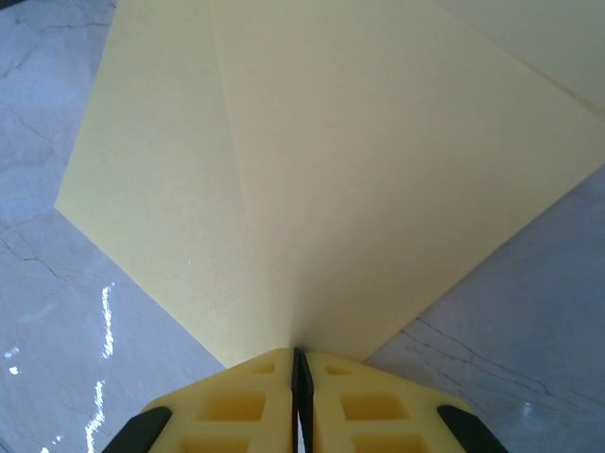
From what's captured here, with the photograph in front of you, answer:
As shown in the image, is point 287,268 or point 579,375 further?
point 287,268

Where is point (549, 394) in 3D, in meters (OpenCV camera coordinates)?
(0.043, 0.028, 0.063)

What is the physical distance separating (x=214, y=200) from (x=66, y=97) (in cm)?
5.1

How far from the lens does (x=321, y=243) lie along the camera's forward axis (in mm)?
74

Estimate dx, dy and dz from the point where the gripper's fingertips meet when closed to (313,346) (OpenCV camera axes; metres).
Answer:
(0.002, -0.008, -0.010)

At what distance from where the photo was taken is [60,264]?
12.2 centimetres

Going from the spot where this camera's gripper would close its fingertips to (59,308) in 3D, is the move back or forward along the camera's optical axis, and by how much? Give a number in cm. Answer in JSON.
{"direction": "forward", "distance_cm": 3.9}

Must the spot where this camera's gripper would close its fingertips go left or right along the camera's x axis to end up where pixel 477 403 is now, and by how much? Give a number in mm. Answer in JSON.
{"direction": "right", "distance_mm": 32}

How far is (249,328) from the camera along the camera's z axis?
91 mm

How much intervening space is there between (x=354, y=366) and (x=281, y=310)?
20mm

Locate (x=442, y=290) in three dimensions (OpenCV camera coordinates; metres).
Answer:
(0.026, 0.011, 0.065)

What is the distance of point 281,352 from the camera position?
0.085 metres

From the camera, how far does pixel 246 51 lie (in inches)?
2.71

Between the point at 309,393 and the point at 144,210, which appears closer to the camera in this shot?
the point at 309,393

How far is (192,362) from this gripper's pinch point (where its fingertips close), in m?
0.034

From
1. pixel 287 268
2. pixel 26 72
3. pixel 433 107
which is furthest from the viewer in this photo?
pixel 26 72

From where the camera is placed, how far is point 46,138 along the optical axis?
10.5 cm

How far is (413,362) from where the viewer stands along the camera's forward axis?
0.238 ft

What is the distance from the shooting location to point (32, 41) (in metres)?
0.095

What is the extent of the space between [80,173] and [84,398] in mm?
96

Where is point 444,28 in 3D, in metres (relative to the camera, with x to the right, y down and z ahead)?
(0.021, -0.029, 0.053)

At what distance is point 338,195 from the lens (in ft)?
0.227

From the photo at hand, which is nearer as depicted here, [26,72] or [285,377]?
[285,377]

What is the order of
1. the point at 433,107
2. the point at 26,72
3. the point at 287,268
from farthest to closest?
the point at 26,72, the point at 287,268, the point at 433,107

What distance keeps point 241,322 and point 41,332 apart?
0.104m

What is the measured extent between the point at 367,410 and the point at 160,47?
0.084 metres

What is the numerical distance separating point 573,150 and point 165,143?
0.252 ft
